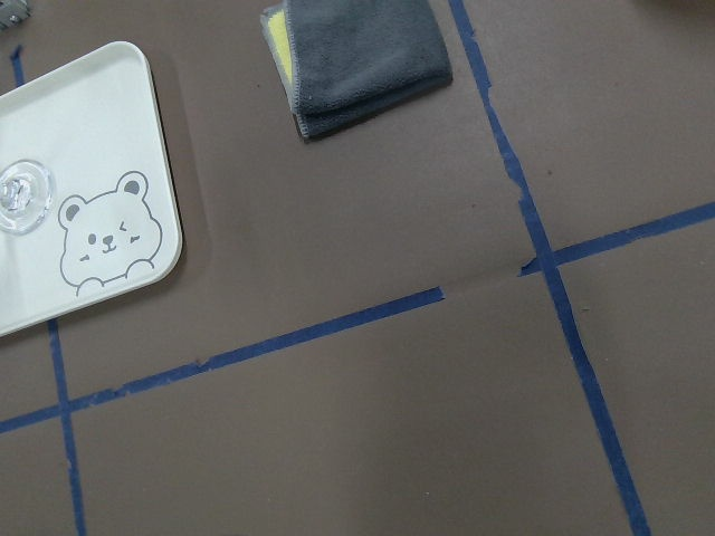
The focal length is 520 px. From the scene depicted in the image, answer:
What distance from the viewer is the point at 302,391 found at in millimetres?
374

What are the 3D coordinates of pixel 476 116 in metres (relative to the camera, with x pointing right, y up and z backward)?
(0.084, 0.108, -0.371)

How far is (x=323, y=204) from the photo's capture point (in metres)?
0.39

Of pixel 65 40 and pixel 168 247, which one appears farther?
pixel 65 40

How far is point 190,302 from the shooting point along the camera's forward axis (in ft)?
1.35

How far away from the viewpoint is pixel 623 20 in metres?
0.35

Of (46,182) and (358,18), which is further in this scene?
(46,182)

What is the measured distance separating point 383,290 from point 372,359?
0.05 meters

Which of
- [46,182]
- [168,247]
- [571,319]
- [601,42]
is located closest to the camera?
[571,319]

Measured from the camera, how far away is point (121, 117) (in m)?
0.46

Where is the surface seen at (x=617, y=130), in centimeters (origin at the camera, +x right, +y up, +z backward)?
(17.2, 9.1, -34.4)

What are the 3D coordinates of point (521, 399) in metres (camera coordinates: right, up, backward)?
(0.105, -0.086, -0.334)

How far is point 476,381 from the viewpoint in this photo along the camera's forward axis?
0.34 metres

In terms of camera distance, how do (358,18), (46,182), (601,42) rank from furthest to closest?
1. (46,182)
2. (358,18)
3. (601,42)

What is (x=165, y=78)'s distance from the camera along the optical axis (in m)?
0.45

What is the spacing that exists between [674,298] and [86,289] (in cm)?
44.1

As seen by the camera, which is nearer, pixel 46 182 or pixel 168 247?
pixel 168 247

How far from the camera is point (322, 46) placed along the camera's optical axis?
1.300 feet

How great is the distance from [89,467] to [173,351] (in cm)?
11.6

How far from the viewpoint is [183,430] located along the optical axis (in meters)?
0.40

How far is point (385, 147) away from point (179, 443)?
10.78 inches

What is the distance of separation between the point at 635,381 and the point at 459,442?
116mm

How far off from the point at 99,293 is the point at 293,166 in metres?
0.19
